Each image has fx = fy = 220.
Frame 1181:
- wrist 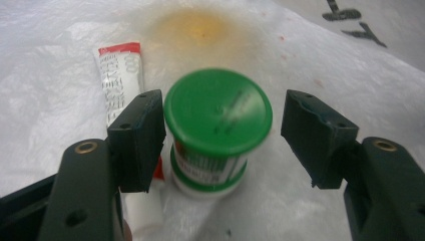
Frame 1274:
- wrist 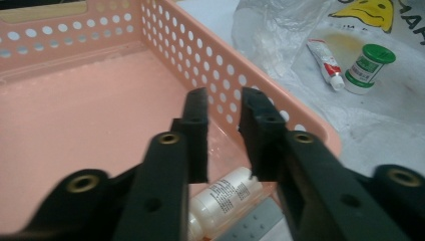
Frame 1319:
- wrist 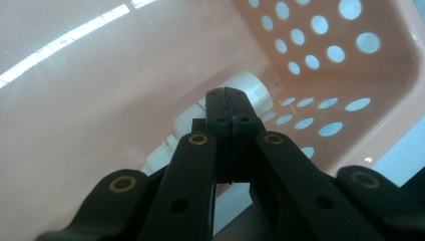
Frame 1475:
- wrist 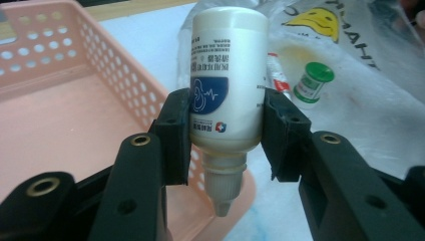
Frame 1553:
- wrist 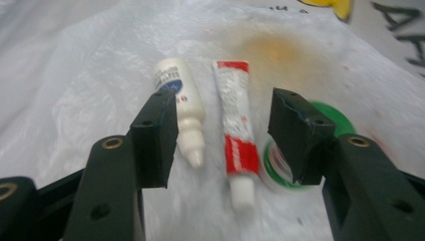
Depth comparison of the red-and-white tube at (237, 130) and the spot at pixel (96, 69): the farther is the spot at pixel (96, 69).
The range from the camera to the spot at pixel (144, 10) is 0.230m.
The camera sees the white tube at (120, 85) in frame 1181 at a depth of 0.130m.
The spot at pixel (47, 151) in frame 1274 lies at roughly 0.188m from the camera.
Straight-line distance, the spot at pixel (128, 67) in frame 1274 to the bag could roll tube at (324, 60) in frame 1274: 0.275m.
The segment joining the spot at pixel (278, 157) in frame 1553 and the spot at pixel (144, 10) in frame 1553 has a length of 0.204m.
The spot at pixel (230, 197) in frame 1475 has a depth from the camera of 0.098m.
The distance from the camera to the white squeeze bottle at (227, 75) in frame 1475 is 0.078m.
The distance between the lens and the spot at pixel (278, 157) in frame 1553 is 0.130m.
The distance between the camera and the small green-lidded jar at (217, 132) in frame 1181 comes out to 0.064m.
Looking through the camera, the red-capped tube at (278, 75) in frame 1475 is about 0.329m away.
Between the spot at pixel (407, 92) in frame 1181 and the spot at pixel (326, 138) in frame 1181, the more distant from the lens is the spot at pixel (407, 92) in frame 1181.
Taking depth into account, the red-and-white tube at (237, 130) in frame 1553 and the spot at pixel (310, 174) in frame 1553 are 0.070m apart.
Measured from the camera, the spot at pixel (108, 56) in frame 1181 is 0.149m away.
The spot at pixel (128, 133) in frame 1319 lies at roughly 0.133m from the camera.
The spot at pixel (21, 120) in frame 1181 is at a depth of 0.120m.
